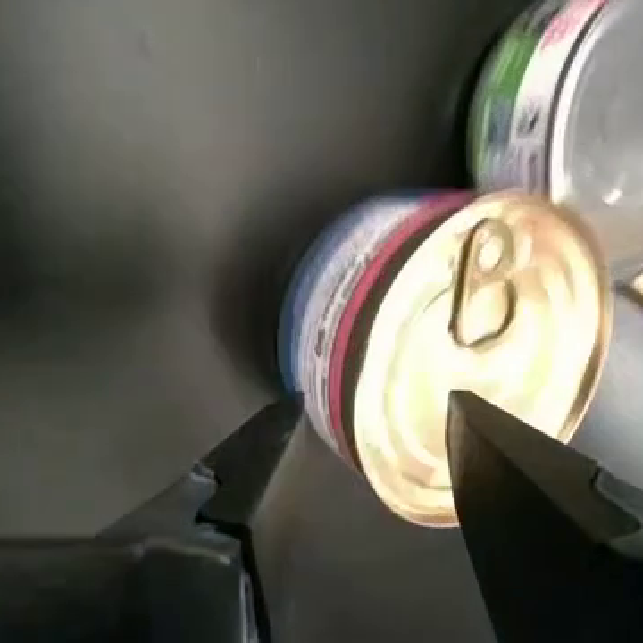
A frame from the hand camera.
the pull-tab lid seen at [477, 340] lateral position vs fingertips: Right: 2.6cm.
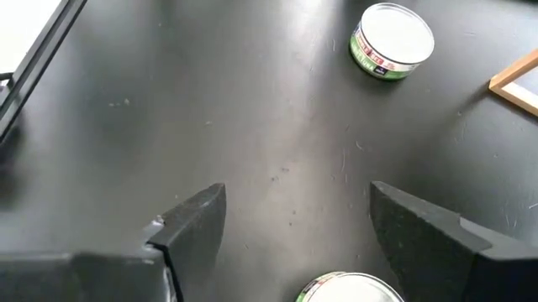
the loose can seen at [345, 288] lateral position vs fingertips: Right: 4.4cm.
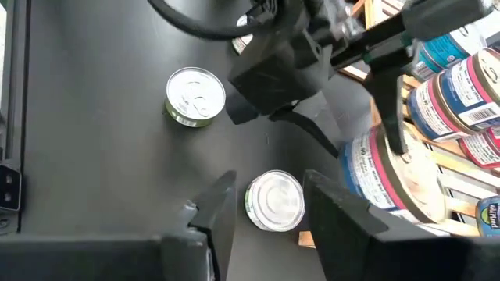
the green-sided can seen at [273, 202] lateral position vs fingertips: Right: 2.4cm.
